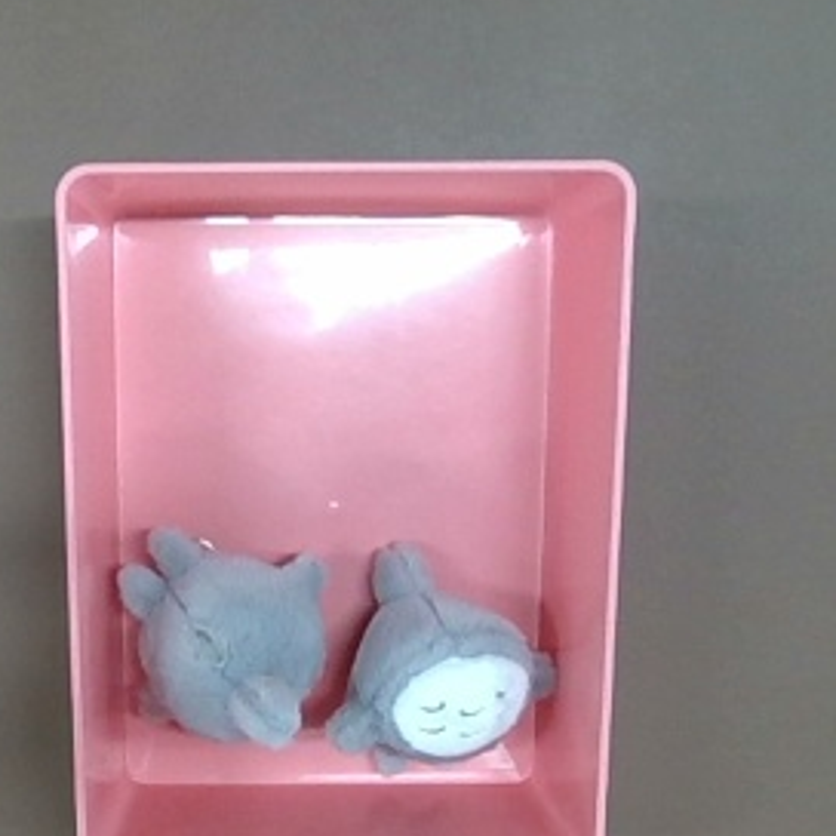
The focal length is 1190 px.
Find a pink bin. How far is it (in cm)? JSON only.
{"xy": [333, 358], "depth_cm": 60.2}
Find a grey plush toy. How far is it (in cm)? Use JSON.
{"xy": [232, 625], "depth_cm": 56.1}
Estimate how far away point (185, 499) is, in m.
0.616
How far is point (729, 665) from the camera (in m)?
0.629
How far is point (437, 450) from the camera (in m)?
0.610
